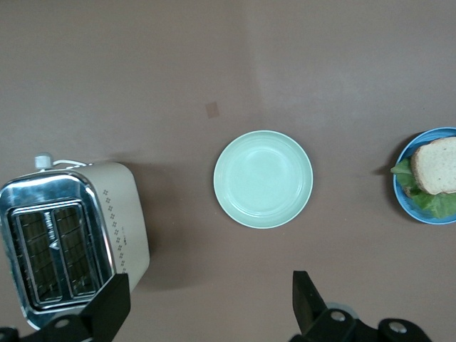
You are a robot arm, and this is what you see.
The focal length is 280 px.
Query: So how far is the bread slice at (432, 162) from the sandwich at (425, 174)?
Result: It comes to 0.028 metres.
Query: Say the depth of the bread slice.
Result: 0.516 metres from the camera.
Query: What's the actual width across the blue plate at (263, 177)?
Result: Around 0.198 metres, I'd say.
